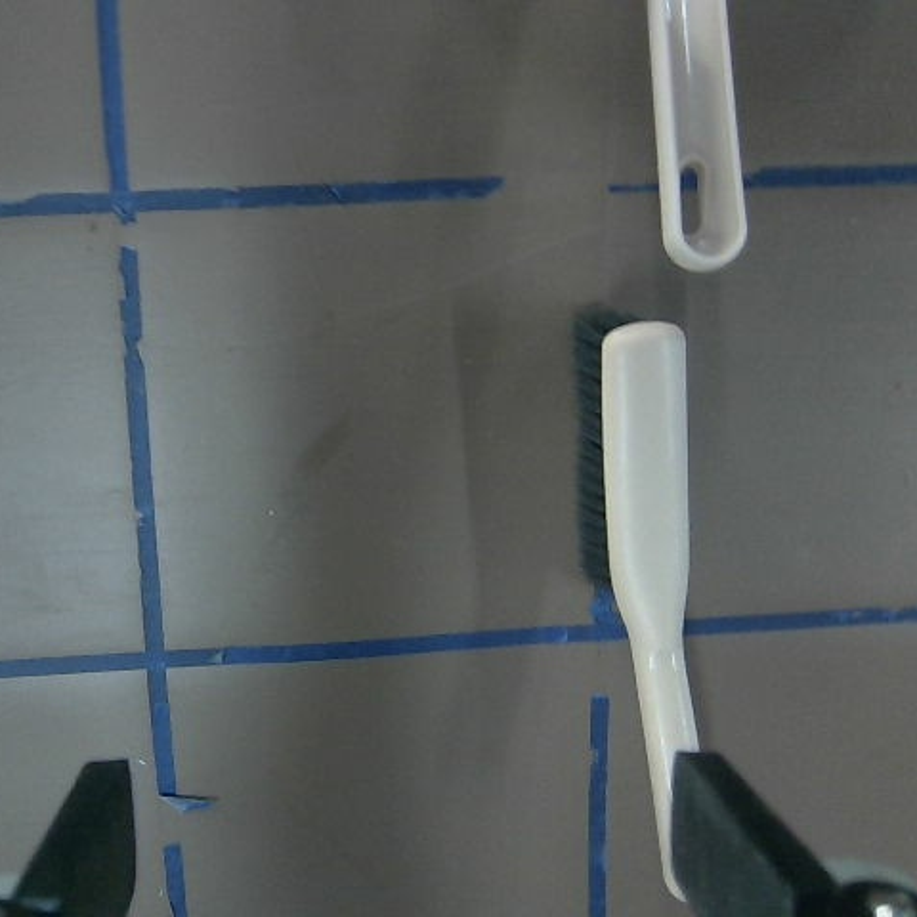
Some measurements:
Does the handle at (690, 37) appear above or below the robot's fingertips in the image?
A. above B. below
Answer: A
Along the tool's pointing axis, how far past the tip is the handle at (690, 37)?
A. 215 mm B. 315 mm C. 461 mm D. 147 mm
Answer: A
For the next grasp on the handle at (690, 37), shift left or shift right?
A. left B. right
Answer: B
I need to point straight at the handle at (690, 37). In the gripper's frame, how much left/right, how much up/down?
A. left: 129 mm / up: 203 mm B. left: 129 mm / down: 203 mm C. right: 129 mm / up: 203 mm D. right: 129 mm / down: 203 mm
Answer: C
